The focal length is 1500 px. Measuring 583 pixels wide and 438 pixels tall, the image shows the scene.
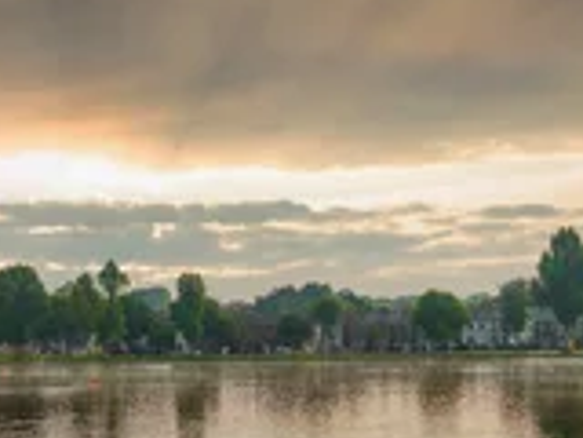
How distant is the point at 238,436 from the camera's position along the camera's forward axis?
61277 mm

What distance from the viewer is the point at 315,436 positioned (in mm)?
60780

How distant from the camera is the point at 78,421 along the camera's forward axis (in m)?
71.3

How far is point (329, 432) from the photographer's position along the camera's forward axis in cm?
6291

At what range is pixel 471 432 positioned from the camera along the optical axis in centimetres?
6159

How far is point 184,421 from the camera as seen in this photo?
7112 cm

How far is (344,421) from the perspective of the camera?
2751 inches

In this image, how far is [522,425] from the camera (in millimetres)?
65269

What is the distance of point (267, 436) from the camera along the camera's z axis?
6126cm
